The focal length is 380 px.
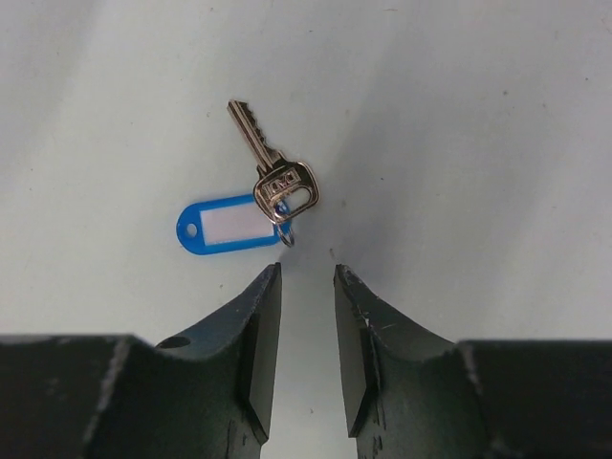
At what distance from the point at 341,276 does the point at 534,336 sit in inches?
3.24

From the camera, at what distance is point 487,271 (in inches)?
5.68

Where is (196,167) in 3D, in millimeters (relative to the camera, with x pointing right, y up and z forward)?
(-48, 27, 156)

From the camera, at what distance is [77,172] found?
0.16 meters

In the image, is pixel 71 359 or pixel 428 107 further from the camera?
pixel 428 107

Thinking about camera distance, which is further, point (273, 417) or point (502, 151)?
point (273, 417)

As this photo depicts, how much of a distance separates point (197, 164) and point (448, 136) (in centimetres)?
10.1

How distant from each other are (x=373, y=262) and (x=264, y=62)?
90 mm

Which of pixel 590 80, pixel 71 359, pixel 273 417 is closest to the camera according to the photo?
pixel 71 359

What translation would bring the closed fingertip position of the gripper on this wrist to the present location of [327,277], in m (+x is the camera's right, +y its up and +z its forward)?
(0.008, -0.002, 0.004)

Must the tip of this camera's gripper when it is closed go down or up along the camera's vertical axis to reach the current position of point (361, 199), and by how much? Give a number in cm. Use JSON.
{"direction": "up", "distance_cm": 2.9}

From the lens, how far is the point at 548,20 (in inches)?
5.18

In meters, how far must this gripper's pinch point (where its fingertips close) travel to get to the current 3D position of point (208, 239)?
0.04

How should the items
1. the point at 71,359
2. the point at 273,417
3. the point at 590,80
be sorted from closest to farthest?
the point at 71,359, the point at 590,80, the point at 273,417

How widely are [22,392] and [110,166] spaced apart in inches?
5.90

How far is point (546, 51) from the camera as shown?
13.3 cm

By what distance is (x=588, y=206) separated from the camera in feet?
0.45

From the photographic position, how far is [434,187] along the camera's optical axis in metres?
0.14

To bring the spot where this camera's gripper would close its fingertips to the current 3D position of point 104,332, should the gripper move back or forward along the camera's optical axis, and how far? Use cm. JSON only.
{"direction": "forward", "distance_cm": 2.3}

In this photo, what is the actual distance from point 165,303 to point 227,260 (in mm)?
36

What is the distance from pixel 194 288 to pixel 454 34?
0.14 m

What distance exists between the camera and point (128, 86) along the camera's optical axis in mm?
156

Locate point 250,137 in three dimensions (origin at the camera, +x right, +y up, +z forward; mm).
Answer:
(-24, 37, 149)

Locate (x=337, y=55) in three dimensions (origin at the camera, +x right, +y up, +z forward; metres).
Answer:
(0.010, 0.067, 0.143)

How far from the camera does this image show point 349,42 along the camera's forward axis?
142 millimetres

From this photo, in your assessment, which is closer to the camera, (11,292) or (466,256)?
(466,256)

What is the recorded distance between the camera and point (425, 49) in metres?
0.14
